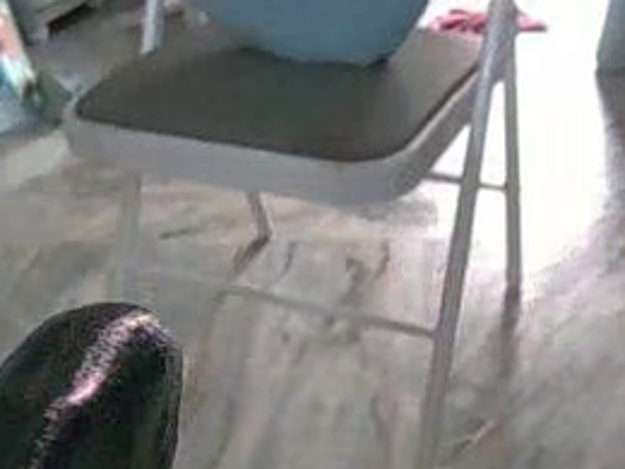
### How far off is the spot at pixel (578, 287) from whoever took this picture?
around 1291 millimeters

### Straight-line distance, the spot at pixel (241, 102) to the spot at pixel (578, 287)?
around 578 millimeters

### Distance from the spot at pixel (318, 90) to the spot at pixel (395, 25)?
around 104 millimeters

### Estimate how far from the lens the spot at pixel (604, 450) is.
around 1047 millimeters

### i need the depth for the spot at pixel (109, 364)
around 87 millimeters

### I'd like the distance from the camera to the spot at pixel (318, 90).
around 951 millimeters

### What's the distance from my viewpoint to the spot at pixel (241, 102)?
around 941 millimeters

